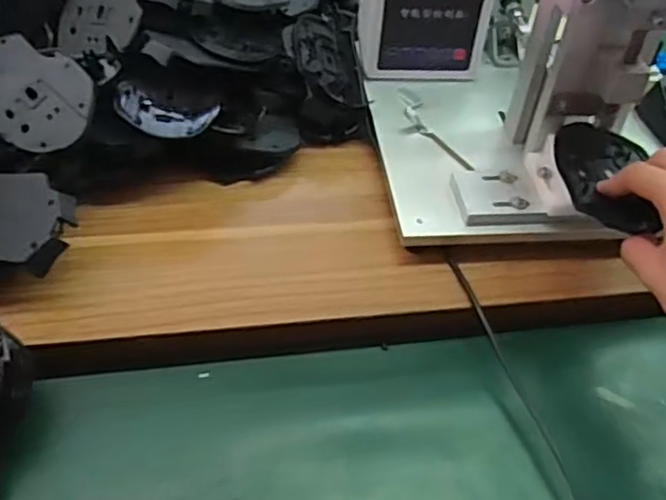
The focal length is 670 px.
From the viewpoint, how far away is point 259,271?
49.9cm

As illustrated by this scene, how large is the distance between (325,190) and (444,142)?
108 millimetres

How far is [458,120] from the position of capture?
58.0cm

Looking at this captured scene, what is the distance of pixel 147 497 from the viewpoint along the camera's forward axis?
40.1 centimetres

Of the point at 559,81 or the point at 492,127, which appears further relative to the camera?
the point at 492,127

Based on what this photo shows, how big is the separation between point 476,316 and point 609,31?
215 mm

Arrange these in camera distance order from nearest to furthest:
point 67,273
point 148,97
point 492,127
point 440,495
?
point 440,495 → point 67,273 → point 148,97 → point 492,127

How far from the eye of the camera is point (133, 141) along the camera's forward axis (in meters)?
0.492

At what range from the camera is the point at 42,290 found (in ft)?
1.484

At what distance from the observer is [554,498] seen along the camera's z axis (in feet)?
1.352

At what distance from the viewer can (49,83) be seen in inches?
19.37

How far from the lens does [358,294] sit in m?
0.490

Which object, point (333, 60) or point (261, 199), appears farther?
point (333, 60)

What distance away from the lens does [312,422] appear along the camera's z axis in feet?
1.448

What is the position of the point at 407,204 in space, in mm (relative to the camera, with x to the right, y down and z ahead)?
(56, -34, 503)

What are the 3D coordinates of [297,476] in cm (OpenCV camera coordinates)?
(-2.1, 13.5, 41.2)

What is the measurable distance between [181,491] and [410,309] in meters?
0.188

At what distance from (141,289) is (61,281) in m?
0.052

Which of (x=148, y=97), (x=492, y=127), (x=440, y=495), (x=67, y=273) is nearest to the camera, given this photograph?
(x=440, y=495)

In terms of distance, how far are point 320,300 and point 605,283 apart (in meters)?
0.202

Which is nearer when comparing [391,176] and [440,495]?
[440,495]

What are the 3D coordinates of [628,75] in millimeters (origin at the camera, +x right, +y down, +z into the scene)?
(202, -119, 449)
